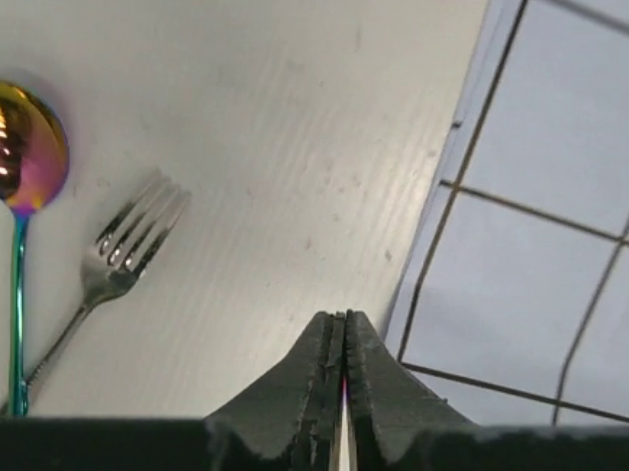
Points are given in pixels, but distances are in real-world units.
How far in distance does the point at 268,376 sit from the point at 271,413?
0.017 meters

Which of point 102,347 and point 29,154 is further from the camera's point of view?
point 102,347

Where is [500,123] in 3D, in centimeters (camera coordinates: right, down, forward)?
(7.8, -4.7, 23.6)

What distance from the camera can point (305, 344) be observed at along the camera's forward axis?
0.114 metres

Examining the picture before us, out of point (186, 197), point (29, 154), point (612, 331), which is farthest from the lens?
point (612, 331)

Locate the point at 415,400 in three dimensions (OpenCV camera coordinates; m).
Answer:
(0.015, 0.025, 0.085)

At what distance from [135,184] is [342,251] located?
90 millimetres

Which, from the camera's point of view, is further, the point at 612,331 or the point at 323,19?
the point at 612,331

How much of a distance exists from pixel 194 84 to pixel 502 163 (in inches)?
5.15

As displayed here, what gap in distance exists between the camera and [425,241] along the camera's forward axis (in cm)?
24.7

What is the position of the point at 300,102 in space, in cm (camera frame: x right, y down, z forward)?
(-0.5, -5.3, 23.1)

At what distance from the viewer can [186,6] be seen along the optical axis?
221 millimetres

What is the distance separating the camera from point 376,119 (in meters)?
0.234

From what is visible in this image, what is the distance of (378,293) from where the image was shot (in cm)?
25.1

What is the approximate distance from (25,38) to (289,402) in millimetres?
200

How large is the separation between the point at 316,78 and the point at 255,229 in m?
0.067

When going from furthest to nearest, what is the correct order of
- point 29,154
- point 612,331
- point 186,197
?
point 612,331, point 186,197, point 29,154

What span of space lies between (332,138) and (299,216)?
3.6 centimetres

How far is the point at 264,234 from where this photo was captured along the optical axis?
244 mm

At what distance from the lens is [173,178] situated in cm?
23.7

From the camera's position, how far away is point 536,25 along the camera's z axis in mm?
226

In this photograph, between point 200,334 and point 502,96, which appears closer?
point 502,96

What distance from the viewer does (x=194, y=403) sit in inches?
10.32
